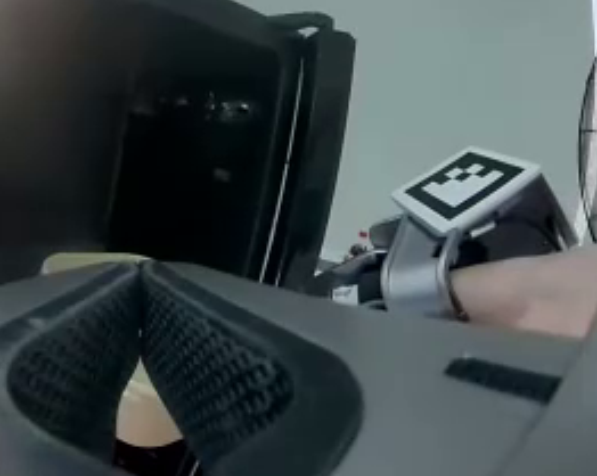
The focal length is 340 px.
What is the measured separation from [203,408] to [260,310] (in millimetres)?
33

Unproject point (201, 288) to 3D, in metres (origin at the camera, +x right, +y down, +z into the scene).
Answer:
(-0.026, 0.015, 0.101)

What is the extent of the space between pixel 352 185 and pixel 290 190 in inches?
46.25

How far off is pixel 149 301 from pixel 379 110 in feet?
4.931

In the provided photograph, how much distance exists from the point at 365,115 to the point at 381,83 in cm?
14.7

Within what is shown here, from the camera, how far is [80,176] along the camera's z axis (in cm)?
51.3

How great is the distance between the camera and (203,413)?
0.099m

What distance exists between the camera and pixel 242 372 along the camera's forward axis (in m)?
0.087

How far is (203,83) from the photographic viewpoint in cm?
41.8

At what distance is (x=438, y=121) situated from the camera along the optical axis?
4.770 feet

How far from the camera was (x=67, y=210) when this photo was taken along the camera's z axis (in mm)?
515

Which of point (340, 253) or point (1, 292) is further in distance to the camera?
point (340, 253)

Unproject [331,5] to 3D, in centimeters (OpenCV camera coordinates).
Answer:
(21.9, -95.6, 133.9)

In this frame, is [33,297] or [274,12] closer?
[33,297]

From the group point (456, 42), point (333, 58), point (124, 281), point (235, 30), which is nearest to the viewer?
point (124, 281)

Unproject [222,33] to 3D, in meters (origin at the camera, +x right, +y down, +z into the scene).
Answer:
(-0.063, -0.197, 0.296)

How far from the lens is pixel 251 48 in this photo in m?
0.346

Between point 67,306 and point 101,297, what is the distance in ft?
0.039

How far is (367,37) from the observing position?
1.371 meters

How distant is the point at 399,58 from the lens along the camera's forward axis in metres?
1.389

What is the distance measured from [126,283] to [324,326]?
0.057 meters

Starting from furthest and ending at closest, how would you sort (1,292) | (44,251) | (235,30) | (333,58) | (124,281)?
1. (44,251)
2. (333,58)
3. (235,30)
4. (124,281)
5. (1,292)

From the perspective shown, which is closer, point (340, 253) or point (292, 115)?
point (292, 115)
